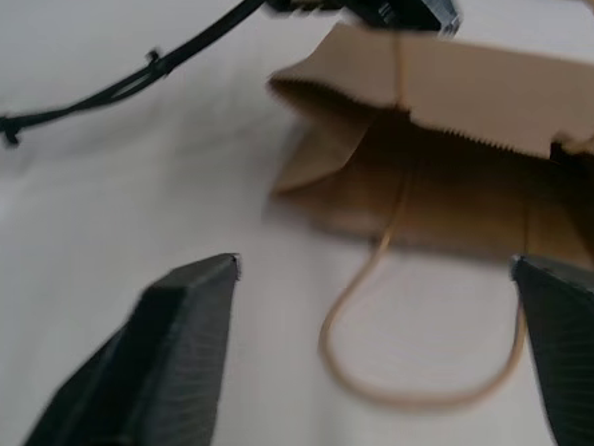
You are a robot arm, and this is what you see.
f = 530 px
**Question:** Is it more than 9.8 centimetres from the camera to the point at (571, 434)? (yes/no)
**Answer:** No.

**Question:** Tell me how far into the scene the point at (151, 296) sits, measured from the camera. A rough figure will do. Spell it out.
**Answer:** Eight centimetres.

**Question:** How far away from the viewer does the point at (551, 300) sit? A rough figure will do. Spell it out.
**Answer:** Eight centimetres.

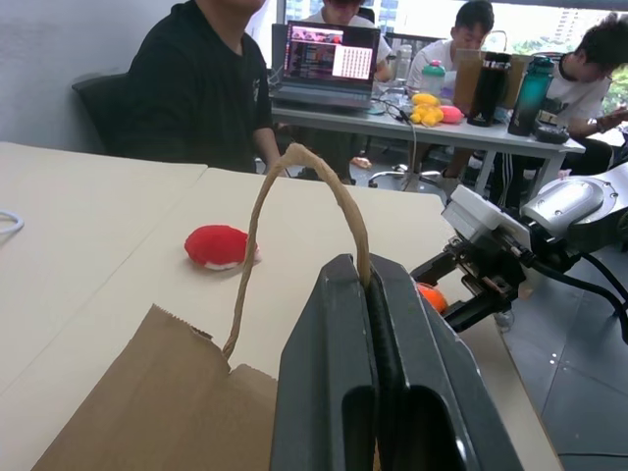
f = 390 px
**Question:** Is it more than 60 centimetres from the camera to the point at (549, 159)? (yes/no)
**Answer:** Yes.

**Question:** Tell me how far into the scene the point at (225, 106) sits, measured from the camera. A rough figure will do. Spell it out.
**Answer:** Ninety-two centimetres.

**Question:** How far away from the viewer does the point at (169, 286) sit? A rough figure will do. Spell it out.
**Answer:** Forty-three centimetres.

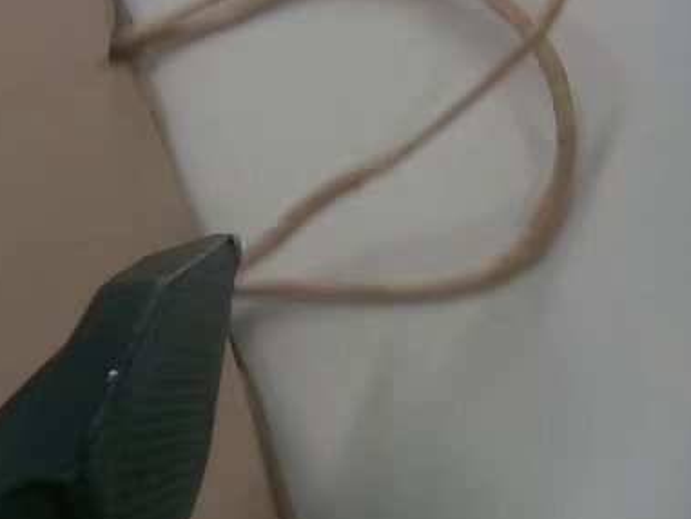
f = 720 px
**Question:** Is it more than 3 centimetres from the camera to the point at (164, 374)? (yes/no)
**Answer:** Yes.

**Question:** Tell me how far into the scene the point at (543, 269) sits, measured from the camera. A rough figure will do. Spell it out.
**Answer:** Thirteen centimetres.

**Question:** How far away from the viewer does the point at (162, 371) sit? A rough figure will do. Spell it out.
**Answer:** Seven centimetres.

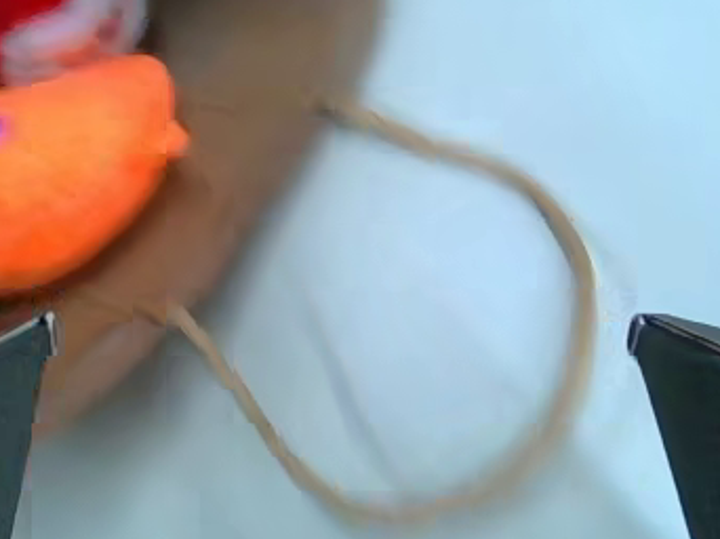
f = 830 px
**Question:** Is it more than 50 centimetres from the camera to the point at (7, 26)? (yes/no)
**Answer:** No.

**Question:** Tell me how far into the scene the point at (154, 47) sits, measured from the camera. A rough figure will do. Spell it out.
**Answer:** Twenty-four centimetres.

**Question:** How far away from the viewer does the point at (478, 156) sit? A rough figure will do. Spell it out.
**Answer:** Twenty-two centimetres.

